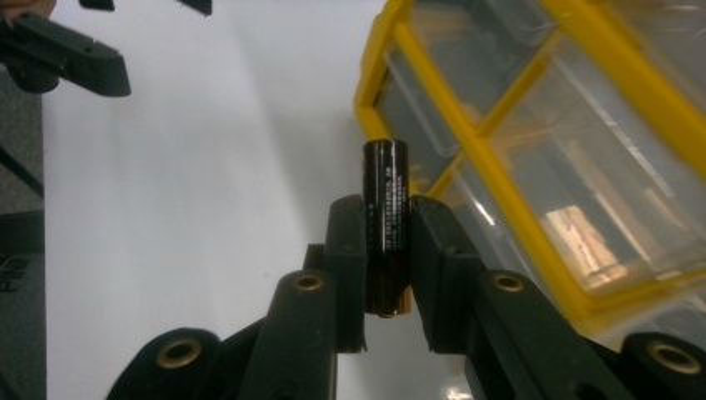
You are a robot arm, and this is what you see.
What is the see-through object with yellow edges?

It looks like a clear plastic container with a yellow frame.

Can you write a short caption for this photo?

A robot gripper holds a dark battery beside a clear, yellow-framed container.

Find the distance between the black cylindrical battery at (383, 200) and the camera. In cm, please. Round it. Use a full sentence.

Seen from the camera, the black cylindrical battery at (383, 200) lies at a depth of 9 cm.

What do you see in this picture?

I see a dark cylindrical battery held between my black gripper fingers over a white surface, with a yellow-framed transparent container on the right and another dark gripper-like part at the upper left.

